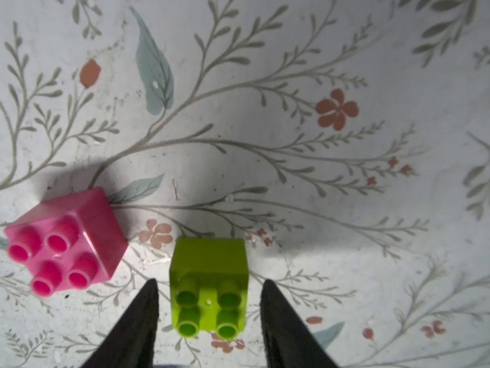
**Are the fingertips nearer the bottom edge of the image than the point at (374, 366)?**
no

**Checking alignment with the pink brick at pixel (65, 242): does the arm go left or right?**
left

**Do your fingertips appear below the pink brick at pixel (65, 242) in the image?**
yes

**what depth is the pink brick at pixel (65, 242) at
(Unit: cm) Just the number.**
7.9

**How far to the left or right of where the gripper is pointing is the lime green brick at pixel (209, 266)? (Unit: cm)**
left 0.2

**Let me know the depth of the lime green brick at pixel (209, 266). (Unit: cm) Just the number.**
9.0

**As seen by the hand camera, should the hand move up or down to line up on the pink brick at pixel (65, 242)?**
up

